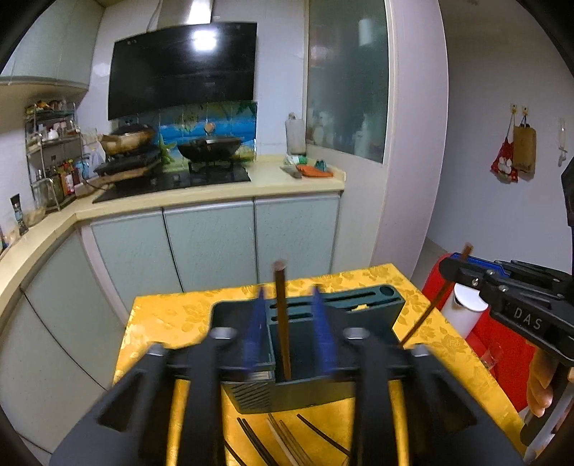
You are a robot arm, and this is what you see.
(1) Please report the distance between the lens and point (x=227, y=223). Round it. Don't use digits.
Solution: Eighty-six centimetres.
(2) In this picture, how far from the camera is the dark green utensil holder at (x=315, y=387)? Round it. Don't use digits.
Solution: Twenty centimetres.
(3) Which of point (x=354, y=151) and point (x=426, y=120) is at the front, depth-wise?
Solution: Point (x=426, y=120).
(4) need distance point (x=354, y=151) to the dark green utensil holder at (x=315, y=387)
Round it. Don't use digits.
Solution: Eighty-five centimetres.
(5) Of point (x=341, y=372) and point (x=99, y=213), is the latter farther from the camera?
Solution: Yes.
